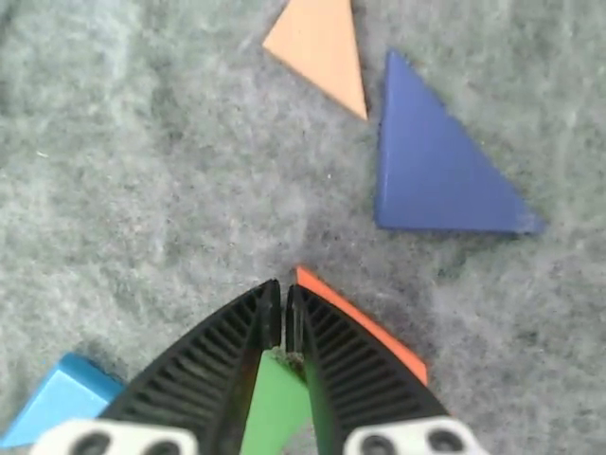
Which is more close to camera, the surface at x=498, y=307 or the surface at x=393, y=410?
The surface at x=393, y=410 is closer to the camera.
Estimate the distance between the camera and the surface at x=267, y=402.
12.9 cm, roughly.
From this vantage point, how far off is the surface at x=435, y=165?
Estimated at 11.8 cm.
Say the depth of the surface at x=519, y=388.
Around 13.6 cm.
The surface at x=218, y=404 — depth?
About 8.2 cm from the camera.
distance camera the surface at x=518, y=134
Around 12.3 cm.
